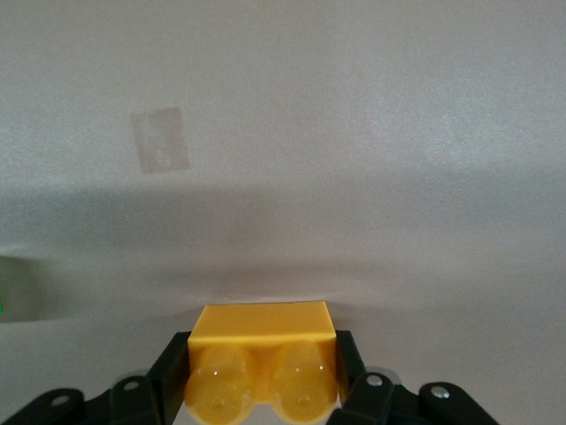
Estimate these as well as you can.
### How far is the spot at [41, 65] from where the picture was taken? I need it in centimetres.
I'd say 15.8 centimetres.

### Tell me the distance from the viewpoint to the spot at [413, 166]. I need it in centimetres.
Maybe 17.1 centimetres.

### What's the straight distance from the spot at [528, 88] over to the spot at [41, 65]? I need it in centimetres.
Best guess: 23.4 centimetres.

